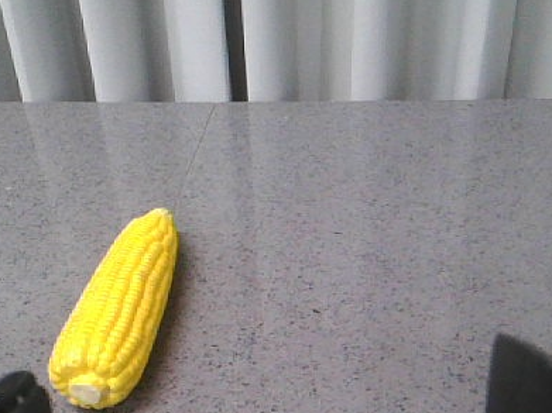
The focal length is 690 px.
If I'm looking through this camera, how far away is point column 236, row 116, in millimeters? 735mm
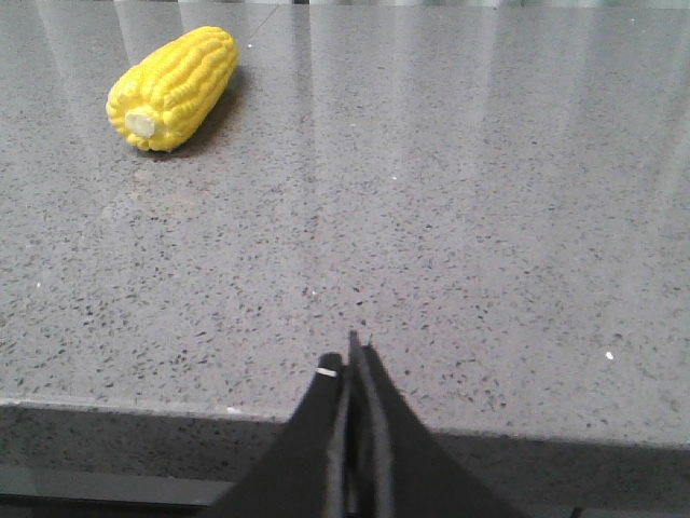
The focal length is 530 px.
If I'm looking through this camera, how far away is point column 167, row 127, in millimeters? 307mm
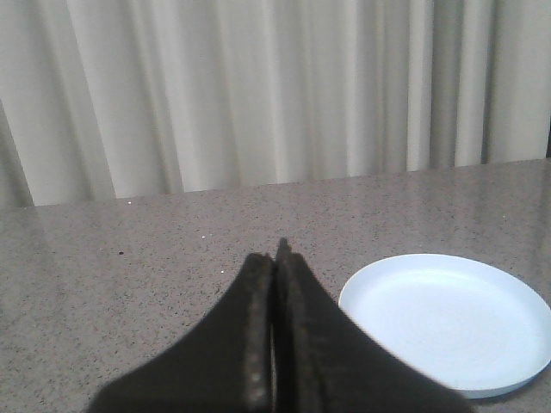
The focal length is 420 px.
If I'm looking through this camera, how far away is point column 442, row 256, in millimeters? 466mm
